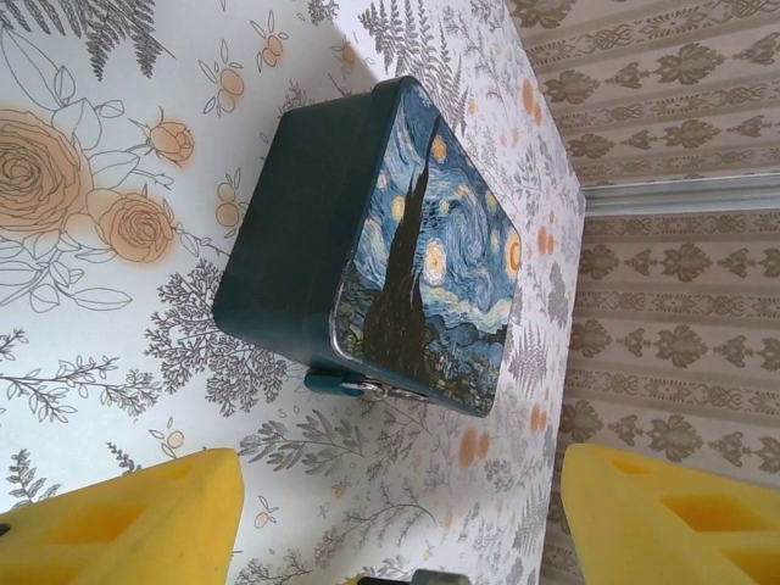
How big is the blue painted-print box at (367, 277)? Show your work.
Real span ~ 16.1 cm
Edge pixels: (346, 394), (406, 76)
Span in pixels = sqrt((406 - 346)**2 + (394 - 76)**2) = 324 px
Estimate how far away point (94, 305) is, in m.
0.173
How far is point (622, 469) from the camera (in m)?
0.078
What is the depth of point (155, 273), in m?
0.192
